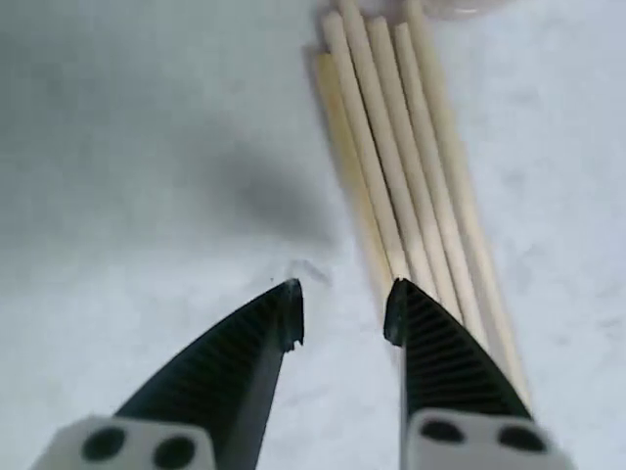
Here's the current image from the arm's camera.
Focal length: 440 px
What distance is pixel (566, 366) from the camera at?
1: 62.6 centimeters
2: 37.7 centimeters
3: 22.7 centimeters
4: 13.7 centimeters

3

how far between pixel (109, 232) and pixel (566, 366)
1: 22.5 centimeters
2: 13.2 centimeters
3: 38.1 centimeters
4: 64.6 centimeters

1

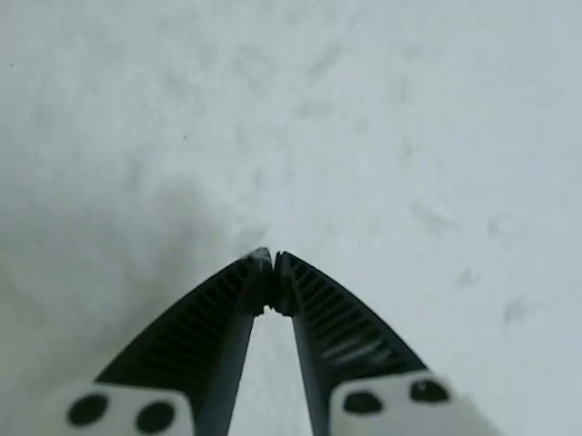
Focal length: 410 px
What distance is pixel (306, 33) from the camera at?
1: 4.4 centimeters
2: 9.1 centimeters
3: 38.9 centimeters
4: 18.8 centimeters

4

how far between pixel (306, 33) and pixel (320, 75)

2.0 centimeters

